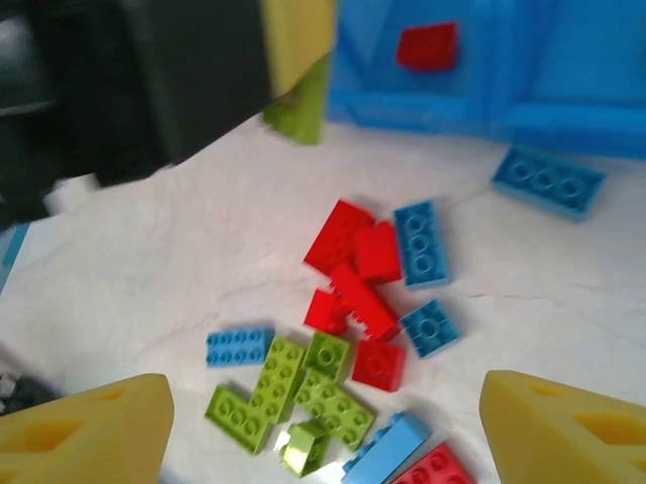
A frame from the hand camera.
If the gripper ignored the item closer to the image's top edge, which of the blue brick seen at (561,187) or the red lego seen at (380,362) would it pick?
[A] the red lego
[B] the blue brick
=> A
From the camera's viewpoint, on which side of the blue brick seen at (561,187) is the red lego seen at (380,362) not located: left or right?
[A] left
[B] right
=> B
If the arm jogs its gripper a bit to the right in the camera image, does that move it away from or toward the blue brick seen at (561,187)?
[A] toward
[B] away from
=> A
